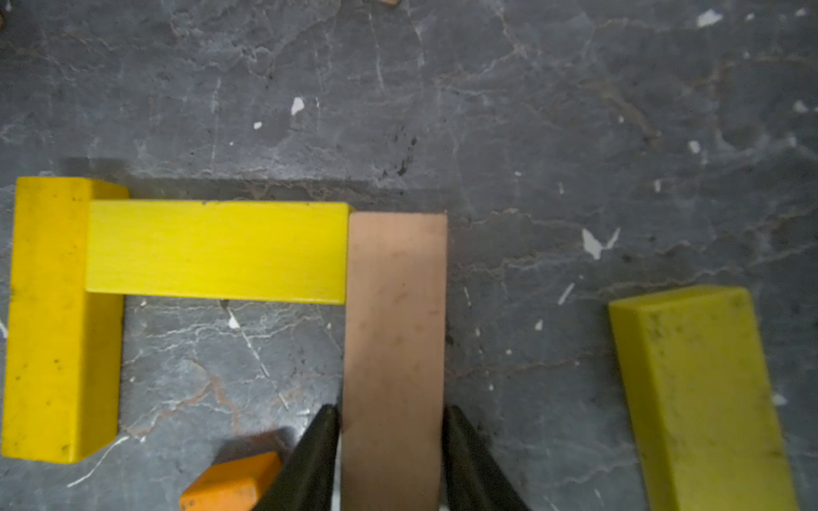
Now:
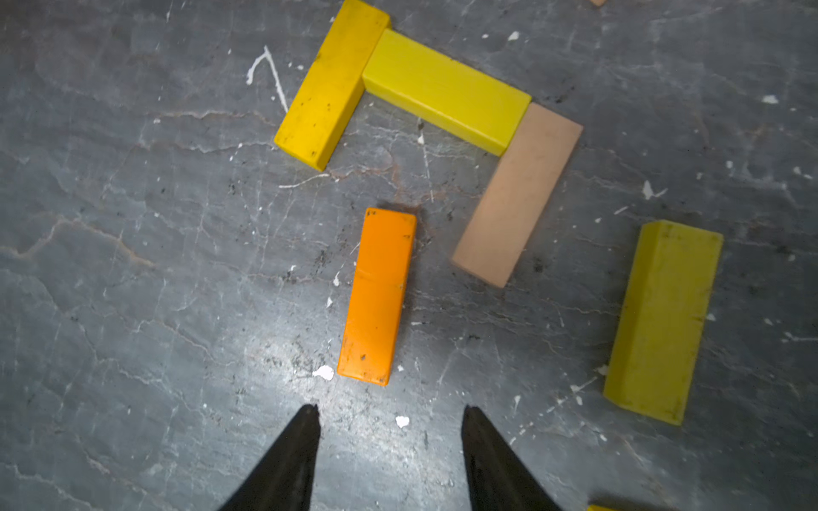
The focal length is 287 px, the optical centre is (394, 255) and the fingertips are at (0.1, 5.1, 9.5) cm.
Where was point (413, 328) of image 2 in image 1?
out of view
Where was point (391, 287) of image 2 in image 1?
out of view
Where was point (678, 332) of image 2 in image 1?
[756, 490]
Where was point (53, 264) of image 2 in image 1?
out of view
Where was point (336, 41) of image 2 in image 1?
[28, 256]
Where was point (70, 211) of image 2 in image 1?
out of view
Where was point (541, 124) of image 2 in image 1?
[380, 242]
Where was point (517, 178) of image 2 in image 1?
[381, 347]
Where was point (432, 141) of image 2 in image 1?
[249, 317]
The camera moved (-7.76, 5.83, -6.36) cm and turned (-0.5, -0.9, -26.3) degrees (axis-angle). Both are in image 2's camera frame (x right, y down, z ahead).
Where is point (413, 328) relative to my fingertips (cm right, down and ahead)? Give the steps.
Match in image 1: out of view, so can't triangulate
Depth ≈ 16.5 cm
Right of the camera ≈ 1.1 cm
Down from the camera ≈ 3.9 cm
Offset = (right, down, depth) - fingertips = (1.1, 3.9, 16.5) - (0.1, 5.1, 9.5) = (1.0, -1.2, 7.0) cm
Between the fingers? no
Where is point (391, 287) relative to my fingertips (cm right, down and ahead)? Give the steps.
Match in image 1: out of view, so can't triangulate
Depth ≈ 15.3 cm
Right of the camera = (x - centre x) · depth / focal length = (391 - 394) · 15.3 / 287 = -0.2 cm
Down from the camera = (y - centre y) · depth / focal length = (287 - 255) · 15.3 / 287 = 1.7 cm
Offset = (right, down, depth) - fingertips = (-0.2, 1.7, 15.3) - (0.1, 5.1, 9.5) = (-0.3, -3.4, 5.8) cm
Between the fingers? no
